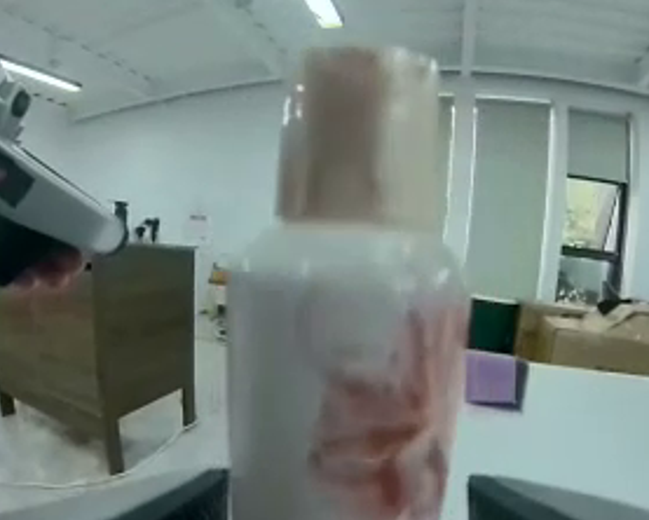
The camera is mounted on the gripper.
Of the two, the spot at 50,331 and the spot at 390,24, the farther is the spot at 390,24.
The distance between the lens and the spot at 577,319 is 6.8 ft.
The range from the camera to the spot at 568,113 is 9.2 ft.
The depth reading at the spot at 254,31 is 9.2 ft.
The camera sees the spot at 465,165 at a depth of 10.1 ft.
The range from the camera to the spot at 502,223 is 9.9 ft.
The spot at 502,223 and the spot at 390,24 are 6.6 ft apart.
